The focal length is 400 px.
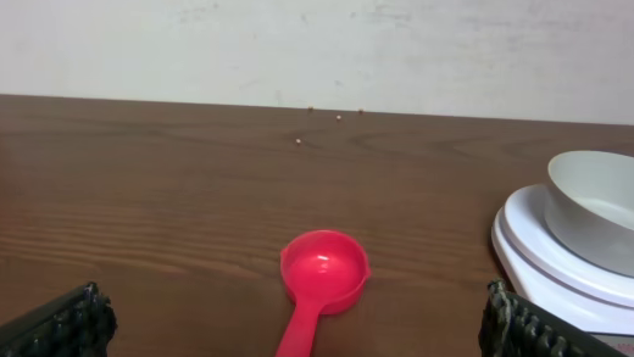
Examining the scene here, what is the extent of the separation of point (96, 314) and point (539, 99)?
659mm

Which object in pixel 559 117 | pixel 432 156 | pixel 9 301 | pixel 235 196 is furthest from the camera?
pixel 559 117

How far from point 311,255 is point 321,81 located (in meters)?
0.336

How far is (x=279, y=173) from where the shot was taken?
1.463 ft

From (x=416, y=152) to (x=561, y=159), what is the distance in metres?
0.186

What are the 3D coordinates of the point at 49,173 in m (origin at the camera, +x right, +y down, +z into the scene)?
(-0.293, -0.005, 0.419)

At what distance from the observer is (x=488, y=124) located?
594 mm

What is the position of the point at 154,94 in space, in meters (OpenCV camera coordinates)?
(-0.250, -0.129, 0.596)

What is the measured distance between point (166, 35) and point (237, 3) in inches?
4.47

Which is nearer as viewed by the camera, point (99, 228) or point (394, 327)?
point (394, 327)

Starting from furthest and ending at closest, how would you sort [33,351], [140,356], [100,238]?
[100,238] → [140,356] → [33,351]

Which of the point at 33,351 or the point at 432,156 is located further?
the point at 432,156

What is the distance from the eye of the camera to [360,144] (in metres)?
0.515

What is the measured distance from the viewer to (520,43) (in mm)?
559

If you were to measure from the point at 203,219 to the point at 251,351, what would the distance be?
148 millimetres

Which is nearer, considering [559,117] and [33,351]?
[33,351]

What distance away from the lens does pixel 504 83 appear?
0.590 m

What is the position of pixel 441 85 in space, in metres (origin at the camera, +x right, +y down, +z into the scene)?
(0.184, -0.137, 0.591)

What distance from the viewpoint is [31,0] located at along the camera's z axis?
52.4 cm

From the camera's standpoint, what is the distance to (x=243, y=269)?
1.047 ft

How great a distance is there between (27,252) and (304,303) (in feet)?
0.776

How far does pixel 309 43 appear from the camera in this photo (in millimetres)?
556

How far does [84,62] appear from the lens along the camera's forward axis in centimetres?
57.0
